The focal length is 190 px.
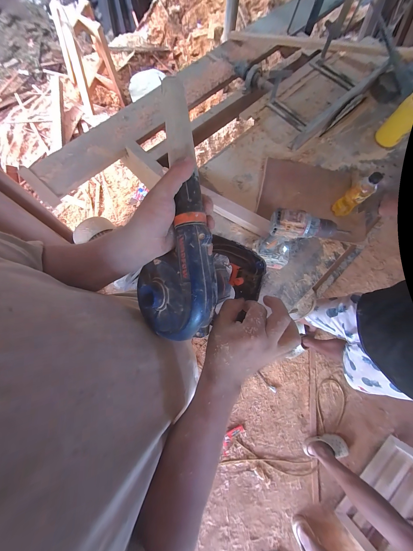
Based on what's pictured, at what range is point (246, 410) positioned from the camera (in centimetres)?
118.7

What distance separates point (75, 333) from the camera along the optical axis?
0.193m

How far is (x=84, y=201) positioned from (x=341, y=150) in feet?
5.431

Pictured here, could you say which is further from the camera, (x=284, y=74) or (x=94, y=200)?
(x=94, y=200)

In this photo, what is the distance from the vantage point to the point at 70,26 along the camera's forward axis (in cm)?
115.2

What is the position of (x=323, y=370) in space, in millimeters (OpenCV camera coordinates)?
(754, 616, 1255)

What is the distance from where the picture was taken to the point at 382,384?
0.656 meters

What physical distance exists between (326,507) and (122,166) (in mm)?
2536

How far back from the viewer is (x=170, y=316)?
0.292 meters

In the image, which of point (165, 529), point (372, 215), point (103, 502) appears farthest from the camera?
point (372, 215)

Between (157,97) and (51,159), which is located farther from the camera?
(157,97)

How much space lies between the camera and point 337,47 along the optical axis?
0.920 meters

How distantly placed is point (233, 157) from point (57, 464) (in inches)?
35.75

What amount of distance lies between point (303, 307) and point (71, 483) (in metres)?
0.709

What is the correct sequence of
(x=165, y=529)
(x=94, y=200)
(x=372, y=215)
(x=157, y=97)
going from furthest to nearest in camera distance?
(x=94, y=200), (x=157, y=97), (x=372, y=215), (x=165, y=529)

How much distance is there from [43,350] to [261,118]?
42.11 inches

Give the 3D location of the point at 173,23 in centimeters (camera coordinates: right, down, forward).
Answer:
(-29.2, -217.8, 170.8)

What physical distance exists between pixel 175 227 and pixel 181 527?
36.6cm

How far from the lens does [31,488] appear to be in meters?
0.124

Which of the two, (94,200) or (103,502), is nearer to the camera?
(103,502)

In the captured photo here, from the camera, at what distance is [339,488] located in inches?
41.23

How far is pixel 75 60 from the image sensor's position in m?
1.400

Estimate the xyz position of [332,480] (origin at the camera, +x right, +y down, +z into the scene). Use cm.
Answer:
(70.3, 114.4, 107.3)
